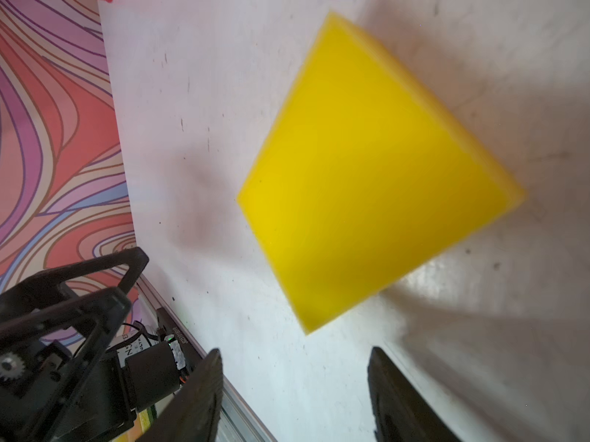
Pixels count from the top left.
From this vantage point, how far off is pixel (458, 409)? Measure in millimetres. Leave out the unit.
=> 89
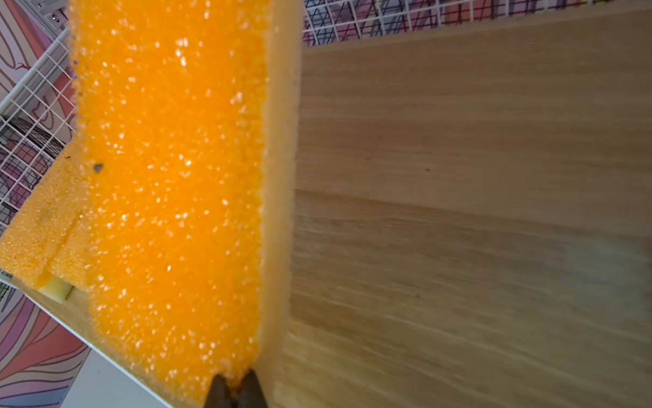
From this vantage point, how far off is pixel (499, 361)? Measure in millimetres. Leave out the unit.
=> 113
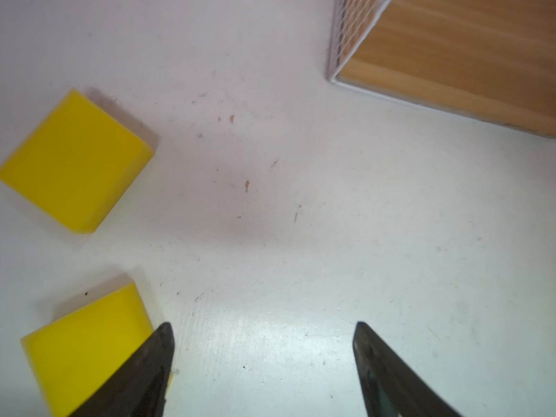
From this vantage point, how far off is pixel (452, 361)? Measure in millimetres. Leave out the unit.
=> 260
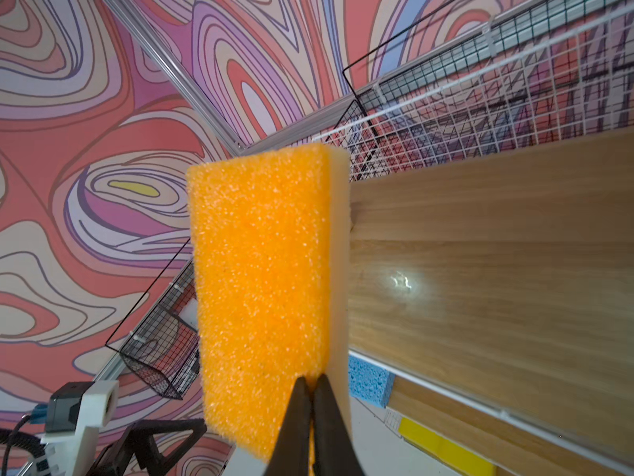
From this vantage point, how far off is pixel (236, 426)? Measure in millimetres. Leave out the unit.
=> 111
